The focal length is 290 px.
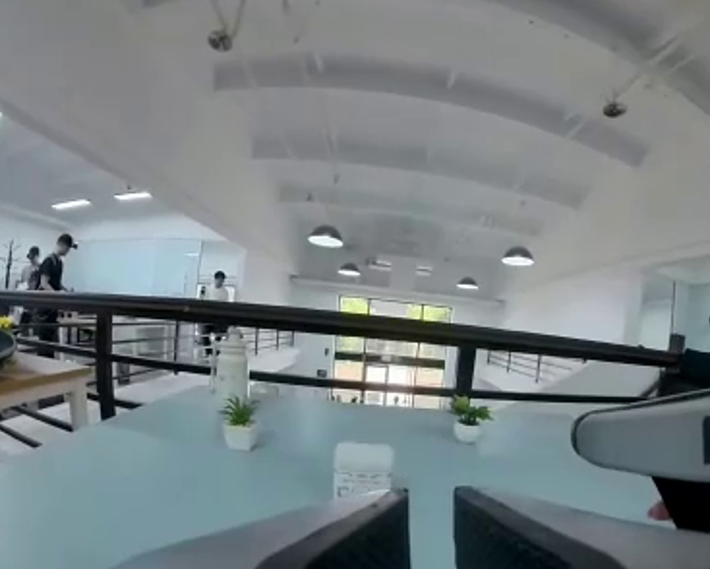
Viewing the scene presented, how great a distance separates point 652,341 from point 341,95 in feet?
21.38

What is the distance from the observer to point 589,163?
3.55 meters

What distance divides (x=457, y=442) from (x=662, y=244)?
4.58 meters

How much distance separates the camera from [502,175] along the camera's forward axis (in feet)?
14.95

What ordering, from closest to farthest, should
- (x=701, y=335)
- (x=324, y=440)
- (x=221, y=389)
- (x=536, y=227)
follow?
(x=324, y=440) → (x=221, y=389) → (x=701, y=335) → (x=536, y=227)

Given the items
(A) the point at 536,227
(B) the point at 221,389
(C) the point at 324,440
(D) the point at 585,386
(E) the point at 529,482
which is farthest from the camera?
(A) the point at 536,227

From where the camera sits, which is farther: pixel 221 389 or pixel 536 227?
pixel 536 227

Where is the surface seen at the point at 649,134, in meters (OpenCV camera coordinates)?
(3.564, -2.257, 2.551)

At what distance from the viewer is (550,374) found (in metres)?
4.99

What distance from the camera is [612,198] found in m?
3.73

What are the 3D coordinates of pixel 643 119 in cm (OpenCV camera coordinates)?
(326.7, -231.4, 240.6)

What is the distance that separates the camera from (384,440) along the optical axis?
0.54 metres

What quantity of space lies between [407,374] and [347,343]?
1882 mm

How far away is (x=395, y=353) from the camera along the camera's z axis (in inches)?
291.86

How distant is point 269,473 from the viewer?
0.39 m

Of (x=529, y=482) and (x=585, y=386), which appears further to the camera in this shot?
(x=585, y=386)

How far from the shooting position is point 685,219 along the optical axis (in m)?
2.35

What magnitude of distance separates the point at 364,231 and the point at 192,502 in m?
6.91

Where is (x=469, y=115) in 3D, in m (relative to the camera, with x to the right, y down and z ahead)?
(1.363, -2.299, 3.552)

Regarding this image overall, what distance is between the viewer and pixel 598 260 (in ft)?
13.04

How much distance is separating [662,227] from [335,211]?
5.99 meters

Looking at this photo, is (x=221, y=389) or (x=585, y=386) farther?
(x=585, y=386)

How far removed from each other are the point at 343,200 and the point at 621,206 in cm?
503.1
